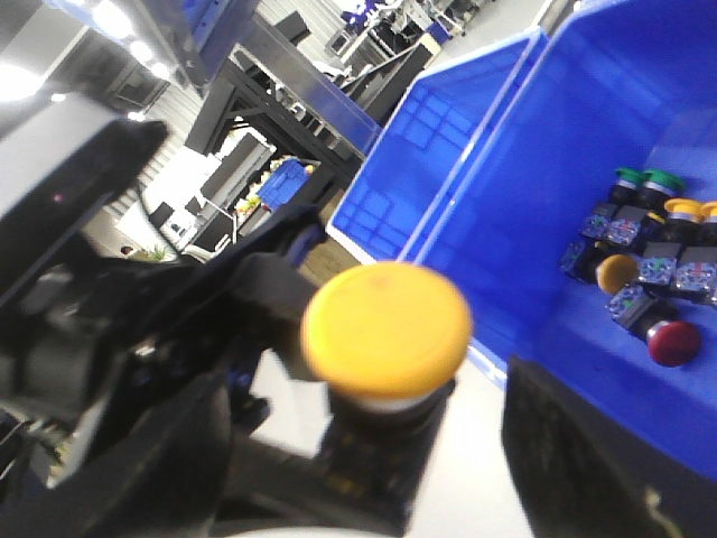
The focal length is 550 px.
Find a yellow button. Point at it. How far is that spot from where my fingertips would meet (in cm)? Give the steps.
Where the fingertips would meet: at (369, 407), depth: about 11.7 cm
Yellow button: at (387, 327), depth: about 12.3 cm
Ahead = object depth - fingertip depth = 12.3 - 11.7 = 0.6 cm
Right of the fingertips: about 0.4 cm
Down from the fingertips: about -1.6 cm
Total distance = sqrt(ahead^2 + right^2 + down^2) = sqrt(0.6^2 + 0.4^2 + (-1.6)^2) = 1.8 cm
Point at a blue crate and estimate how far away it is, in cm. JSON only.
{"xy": [621, 90], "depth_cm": 56.2}
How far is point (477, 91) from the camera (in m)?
0.838
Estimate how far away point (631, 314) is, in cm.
45.9
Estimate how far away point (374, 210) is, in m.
0.997
